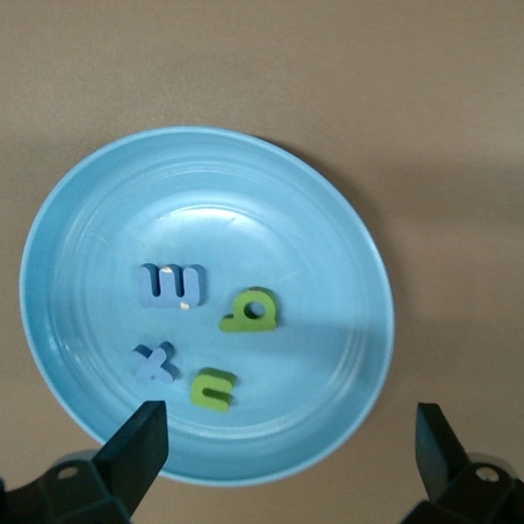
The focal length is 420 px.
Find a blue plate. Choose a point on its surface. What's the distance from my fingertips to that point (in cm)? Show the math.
Where the fingertips would meet: at (291, 426), depth ~ 16.4 cm
Blue plate: at (293, 218), depth ~ 22.4 cm
Ahead = object depth - fingertip depth = 22.4 - 16.4 = 6.0 cm
Right of the fingertips ~ -0.3 cm
Down from the fingertips ~ -8.7 cm
Straight-line distance = sqrt(ahead**2 + right**2 + down**2) = sqrt(6.0**2 + (-0.3)**2 + (-8.7)**2) = 10.6 cm
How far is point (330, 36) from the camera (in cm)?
20.8
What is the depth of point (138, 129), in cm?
22.6
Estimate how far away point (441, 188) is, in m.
0.222
